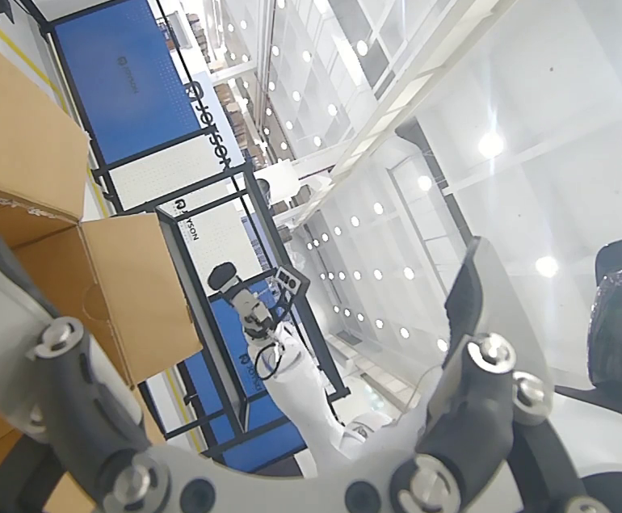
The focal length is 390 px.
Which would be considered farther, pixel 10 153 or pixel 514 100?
pixel 514 100

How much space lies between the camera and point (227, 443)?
1186 millimetres

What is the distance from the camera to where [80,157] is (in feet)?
1.491

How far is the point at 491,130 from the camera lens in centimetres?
502.8

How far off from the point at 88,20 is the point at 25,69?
1041 mm

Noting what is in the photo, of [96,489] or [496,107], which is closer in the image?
[96,489]

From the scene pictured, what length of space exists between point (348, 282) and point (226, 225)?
13.189ft

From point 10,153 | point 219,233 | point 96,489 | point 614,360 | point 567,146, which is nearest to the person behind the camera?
point 96,489

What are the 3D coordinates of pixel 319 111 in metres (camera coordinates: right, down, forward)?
(0.144, -2.384, 6.252)

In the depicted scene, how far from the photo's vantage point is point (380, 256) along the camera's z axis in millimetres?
6904

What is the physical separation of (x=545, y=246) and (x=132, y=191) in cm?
473.4

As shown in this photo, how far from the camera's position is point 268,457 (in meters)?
2.631

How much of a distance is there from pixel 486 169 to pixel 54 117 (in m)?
5.631

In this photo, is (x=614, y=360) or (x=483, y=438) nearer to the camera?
(x=483, y=438)

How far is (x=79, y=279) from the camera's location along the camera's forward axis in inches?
19.04

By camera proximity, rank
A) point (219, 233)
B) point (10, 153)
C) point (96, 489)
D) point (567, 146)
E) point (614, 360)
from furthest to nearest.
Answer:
point (567, 146)
point (219, 233)
point (614, 360)
point (10, 153)
point (96, 489)

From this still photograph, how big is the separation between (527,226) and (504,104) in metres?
1.554

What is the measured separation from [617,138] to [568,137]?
450mm

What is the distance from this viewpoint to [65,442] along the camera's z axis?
67 mm

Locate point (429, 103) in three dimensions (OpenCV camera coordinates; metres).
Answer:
(1.774, -2.281, 5.727)

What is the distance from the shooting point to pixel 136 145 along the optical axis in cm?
323.2

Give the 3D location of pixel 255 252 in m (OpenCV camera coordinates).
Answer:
(-0.487, -0.036, 3.393)

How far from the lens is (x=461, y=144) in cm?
549.8
